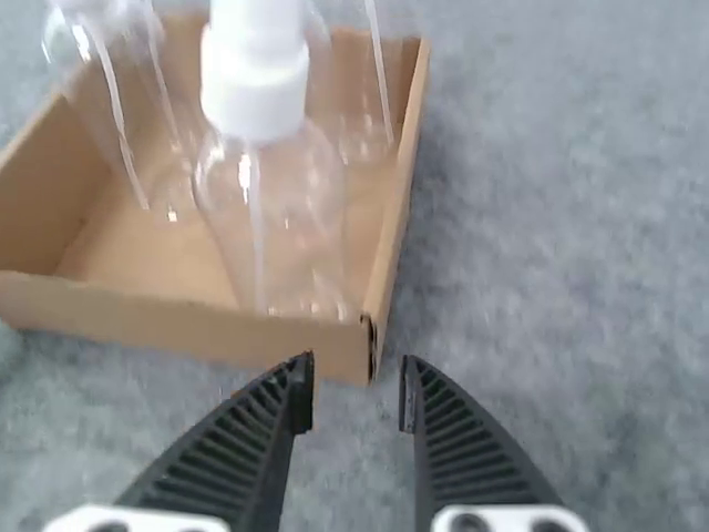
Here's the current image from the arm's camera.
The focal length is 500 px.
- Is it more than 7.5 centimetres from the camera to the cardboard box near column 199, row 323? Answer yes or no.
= yes
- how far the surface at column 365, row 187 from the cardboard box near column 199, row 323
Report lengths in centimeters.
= 10.9
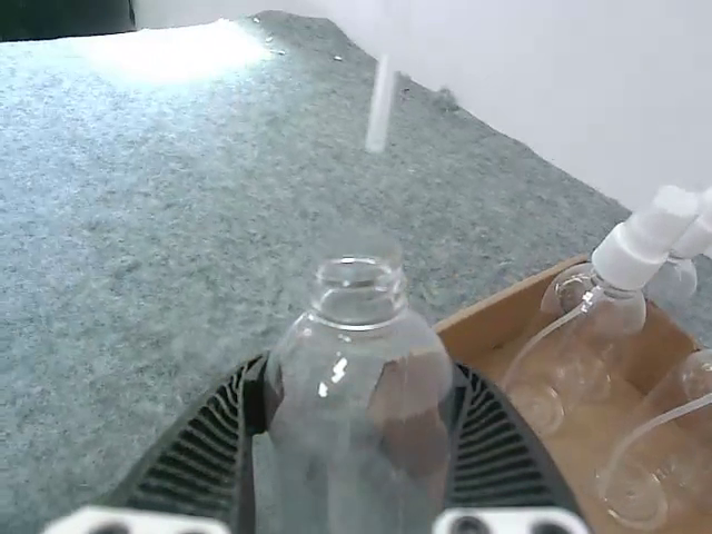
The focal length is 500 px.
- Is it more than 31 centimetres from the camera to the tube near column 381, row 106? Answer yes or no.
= yes
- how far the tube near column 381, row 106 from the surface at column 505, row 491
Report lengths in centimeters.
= 47.5
